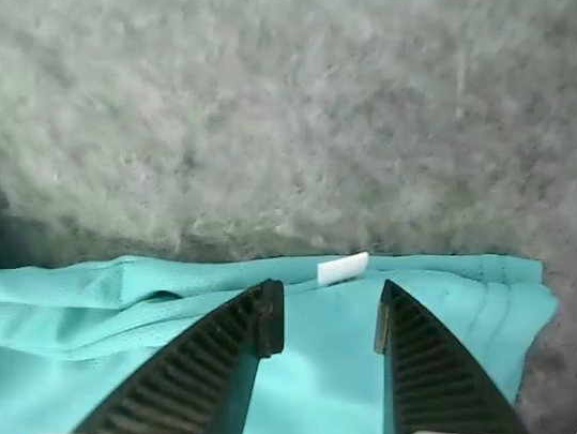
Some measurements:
Depth-wise, of pixel 132,432 and the teal fabric located at 467,303, the nearer is pixel 132,432.
The camera sees pixel 301,425 at a depth of 0.176 meters.
The real-world distance between the teal fabric located at 467,303 and pixel 301,425 is approximately 0.077 meters.
The Euclidean distance from pixel 281,272 to pixel 132,432 measures 0.079 meters.
The segment joining the small white tag located at 343,269 and pixel 133,297 has a length of 0.064 meters.
Relative to the camera, the small white tag located at 343,269 sits at a depth of 0.150 meters.
Seen from the camera, pixel 133,297 lies at a depth of 0.150 meters.
